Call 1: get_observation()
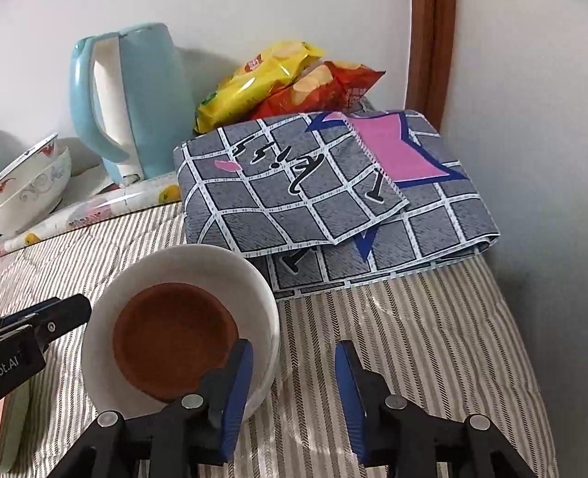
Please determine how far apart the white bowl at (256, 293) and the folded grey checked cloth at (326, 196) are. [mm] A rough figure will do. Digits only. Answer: 120
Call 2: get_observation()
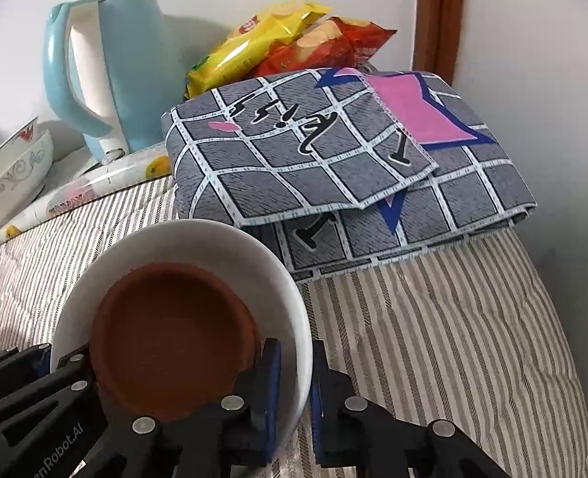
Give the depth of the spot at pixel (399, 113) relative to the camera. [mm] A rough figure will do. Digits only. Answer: 202
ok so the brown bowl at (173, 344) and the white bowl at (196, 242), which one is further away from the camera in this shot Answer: white bowl
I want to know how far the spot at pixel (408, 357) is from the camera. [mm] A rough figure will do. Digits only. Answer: 141
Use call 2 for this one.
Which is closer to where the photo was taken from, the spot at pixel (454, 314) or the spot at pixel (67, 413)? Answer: spot at pixel (67, 413)
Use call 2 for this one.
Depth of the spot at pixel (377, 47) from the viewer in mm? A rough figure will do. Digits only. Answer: 253
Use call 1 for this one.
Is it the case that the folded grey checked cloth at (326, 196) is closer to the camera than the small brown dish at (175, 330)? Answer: no
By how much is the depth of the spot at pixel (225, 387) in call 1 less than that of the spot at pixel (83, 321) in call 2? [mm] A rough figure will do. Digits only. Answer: 33
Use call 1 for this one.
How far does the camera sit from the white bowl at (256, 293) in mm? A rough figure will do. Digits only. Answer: 156
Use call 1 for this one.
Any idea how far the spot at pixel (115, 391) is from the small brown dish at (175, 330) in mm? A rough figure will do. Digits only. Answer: 54
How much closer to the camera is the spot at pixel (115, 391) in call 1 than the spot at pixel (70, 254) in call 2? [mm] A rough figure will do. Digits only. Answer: 93
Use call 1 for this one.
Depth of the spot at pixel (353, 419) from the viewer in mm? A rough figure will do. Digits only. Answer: 76
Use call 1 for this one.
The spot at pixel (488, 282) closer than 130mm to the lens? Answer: no
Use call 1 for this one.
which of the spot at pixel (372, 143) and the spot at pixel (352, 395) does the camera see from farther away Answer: spot at pixel (372, 143)
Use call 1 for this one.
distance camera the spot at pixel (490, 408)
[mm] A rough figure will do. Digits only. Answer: 139
